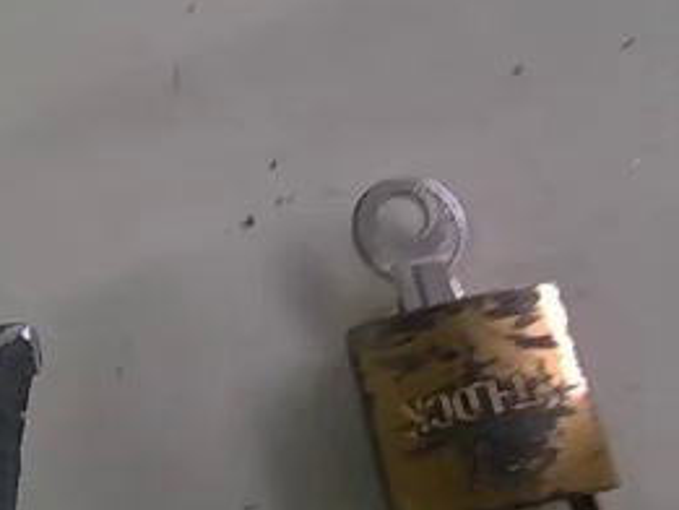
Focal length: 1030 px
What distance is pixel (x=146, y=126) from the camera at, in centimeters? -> about 13.5 cm
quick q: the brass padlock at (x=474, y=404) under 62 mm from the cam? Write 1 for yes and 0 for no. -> 0
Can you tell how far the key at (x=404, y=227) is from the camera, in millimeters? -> about 128 mm
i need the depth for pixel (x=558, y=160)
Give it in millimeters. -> about 133 mm
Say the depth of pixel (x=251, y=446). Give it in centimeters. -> about 12.1 cm
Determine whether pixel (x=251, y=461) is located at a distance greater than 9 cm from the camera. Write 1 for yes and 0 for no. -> 1
